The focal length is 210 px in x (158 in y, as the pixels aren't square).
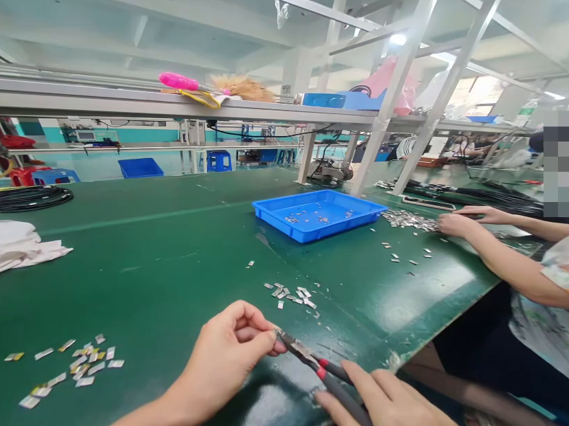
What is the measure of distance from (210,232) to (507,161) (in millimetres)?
2707

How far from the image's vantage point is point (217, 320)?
232 millimetres

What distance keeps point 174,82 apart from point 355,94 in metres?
0.739

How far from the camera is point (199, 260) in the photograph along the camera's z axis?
1.518ft

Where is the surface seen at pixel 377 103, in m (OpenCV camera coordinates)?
(0.309, -0.491, 0.747)

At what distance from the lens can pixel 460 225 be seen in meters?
0.646

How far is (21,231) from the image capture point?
15.42 inches

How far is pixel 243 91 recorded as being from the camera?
1.551 feet

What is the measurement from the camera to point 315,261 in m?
0.513

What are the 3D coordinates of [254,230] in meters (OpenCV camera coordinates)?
(-0.090, 0.068, 0.618)

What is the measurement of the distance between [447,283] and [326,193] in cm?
52.3

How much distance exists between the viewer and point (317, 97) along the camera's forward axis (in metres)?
0.654

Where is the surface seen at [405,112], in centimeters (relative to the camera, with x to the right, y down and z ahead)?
(43.4, -48.9, 83.2)

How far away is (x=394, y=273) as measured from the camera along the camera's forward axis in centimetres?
51.3

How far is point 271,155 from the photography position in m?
4.916

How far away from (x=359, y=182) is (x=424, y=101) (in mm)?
550

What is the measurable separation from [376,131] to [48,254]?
3.368 feet
